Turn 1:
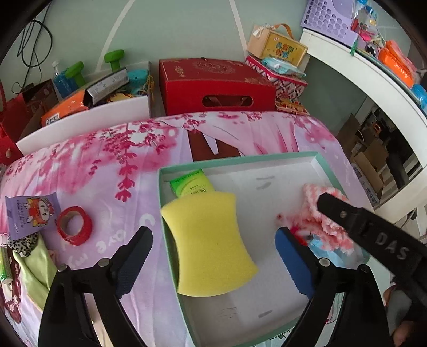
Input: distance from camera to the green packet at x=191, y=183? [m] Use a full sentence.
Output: The green packet at x=191, y=183 has a depth from the camera of 0.204 m.
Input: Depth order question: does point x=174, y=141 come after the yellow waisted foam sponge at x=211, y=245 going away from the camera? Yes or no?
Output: Yes.
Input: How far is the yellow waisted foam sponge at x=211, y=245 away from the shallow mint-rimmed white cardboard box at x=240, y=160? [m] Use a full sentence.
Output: The segment joining the yellow waisted foam sponge at x=211, y=245 and the shallow mint-rimmed white cardboard box at x=240, y=160 has a length of 0.141 m.
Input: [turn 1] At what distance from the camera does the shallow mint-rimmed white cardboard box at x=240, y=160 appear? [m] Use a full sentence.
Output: The shallow mint-rimmed white cardboard box at x=240, y=160 lies at roughly 0.239 m from the camera.
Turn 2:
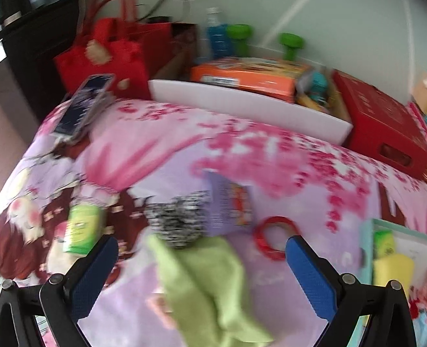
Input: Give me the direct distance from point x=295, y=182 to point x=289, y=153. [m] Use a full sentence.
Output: Point x=295, y=182 and point x=289, y=153 sit about 0.056 m from each other.
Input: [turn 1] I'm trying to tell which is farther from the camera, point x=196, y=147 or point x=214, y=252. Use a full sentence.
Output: Between point x=196, y=147 and point x=214, y=252, the greater distance from the camera belongs to point x=196, y=147.
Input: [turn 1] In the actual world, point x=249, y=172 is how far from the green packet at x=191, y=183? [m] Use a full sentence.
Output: Measured in 3D, the distance from point x=249, y=172 to the green packet at x=191, y=183 is 0.099 m.
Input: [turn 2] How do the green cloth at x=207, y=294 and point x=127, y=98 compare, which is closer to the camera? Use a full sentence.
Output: Out of the green cloth at x=207, y=294 and point x=127, y=98, closest to the camera is the green cloth at x=207, y=294.
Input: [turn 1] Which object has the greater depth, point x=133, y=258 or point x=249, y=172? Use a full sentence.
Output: Of the pair point x=133, y=258 and point x=249, y=172, the one farther out is point x=249, y=172.
